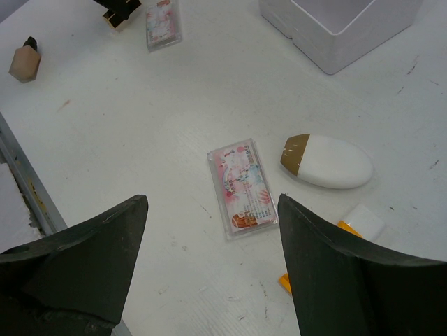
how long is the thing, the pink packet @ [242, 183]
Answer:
Approximately 11.4 centimetres.
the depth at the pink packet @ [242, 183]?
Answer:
I'd estimate 32.8 centimetres.
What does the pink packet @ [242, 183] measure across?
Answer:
Approximately 6.6 centimetres.
